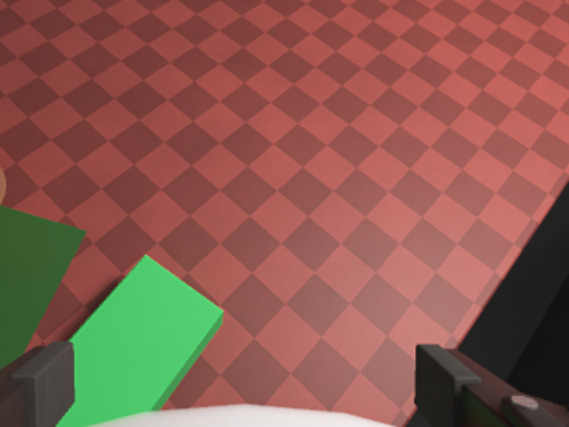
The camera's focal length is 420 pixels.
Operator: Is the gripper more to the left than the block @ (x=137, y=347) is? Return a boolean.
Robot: false
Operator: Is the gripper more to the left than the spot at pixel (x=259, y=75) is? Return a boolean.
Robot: true
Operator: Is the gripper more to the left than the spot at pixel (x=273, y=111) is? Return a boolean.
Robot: true
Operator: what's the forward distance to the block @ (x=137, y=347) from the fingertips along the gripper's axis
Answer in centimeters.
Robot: approximately 10.0 centimeters
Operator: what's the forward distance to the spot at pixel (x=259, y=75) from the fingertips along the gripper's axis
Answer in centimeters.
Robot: approximately 25.7 centimeters
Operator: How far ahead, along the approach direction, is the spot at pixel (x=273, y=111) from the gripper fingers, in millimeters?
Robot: approximately 237 millimeters
